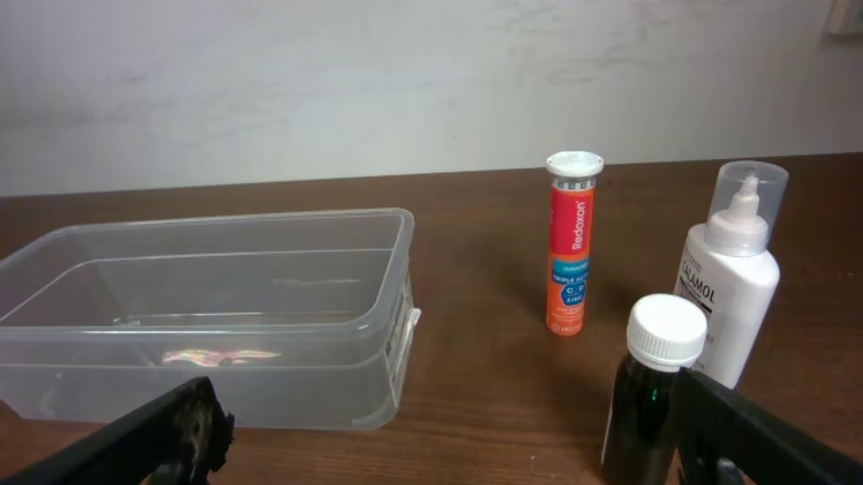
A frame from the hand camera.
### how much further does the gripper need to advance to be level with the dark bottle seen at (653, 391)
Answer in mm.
74

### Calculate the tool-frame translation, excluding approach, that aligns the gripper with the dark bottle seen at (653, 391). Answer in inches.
right by 3.9 and down by 2.6

